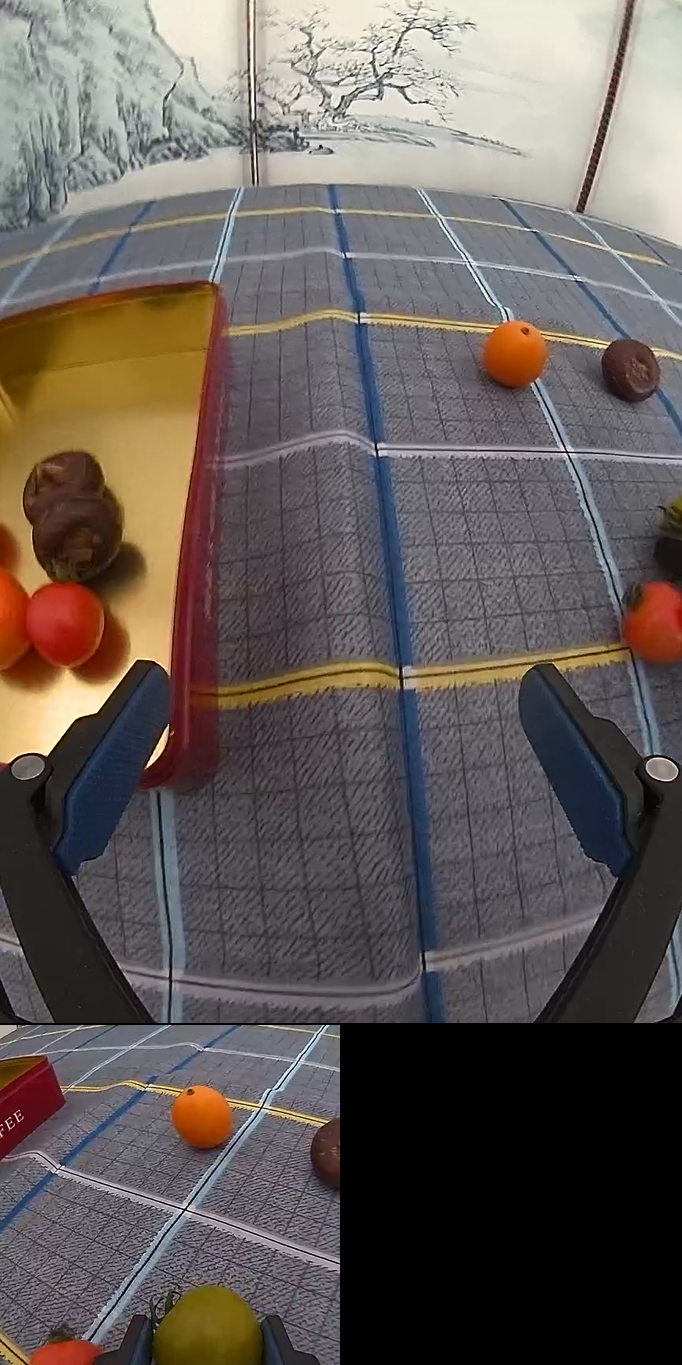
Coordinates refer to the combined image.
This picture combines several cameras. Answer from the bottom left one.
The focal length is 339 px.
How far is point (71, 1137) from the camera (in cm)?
22.9
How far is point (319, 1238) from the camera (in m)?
0.158
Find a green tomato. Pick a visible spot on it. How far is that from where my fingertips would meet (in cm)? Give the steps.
Where the fingertips would meet: pixel (207, 1331), depth ≈ 12.9 cm
Green tomato: pixel (207, 1339), depth ≈ 9.4 cm
Forward = object depth − fingertip depth = 9.4 − 12.9 = -3.5 cm
Right of the fingertips ≈ 0.0 cm
Down from the fingertips ≈ -0.7 cm
Distance = √(forward² + right² + down²) = √((-3.5)² + 0.0² + (-0.7)²) = 3.6 cm
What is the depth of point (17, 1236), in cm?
18.0
